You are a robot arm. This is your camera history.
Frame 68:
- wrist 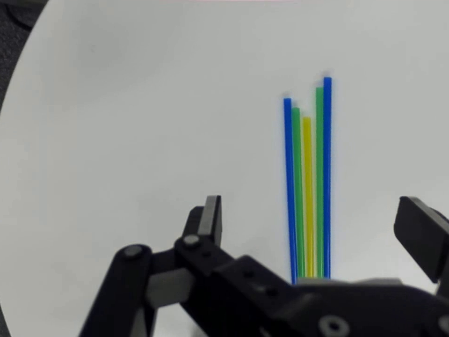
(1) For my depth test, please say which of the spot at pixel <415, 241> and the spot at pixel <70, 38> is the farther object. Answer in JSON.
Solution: {"result": "spot at pixel <70, 38>"}
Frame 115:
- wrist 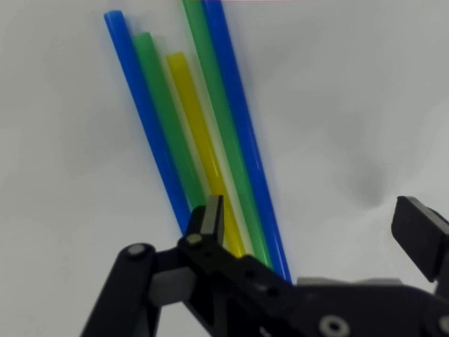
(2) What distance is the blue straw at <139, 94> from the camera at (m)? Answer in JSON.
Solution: {"result_m": 0.147}
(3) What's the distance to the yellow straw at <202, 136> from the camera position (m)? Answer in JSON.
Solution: {"result_m": 0.156}
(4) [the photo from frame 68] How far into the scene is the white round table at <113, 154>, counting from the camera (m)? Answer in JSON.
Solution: {"result_m": 0.392}
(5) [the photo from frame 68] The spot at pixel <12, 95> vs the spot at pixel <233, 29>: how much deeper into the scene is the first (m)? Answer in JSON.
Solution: {"result_m": 0.065}
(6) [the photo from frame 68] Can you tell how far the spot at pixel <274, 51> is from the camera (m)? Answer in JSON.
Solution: {"result_m": 0.326}
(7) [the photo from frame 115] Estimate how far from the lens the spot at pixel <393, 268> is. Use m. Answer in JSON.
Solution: {"result_m": 0.175}
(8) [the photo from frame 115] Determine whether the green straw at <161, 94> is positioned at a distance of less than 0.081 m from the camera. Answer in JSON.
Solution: {"result": false}
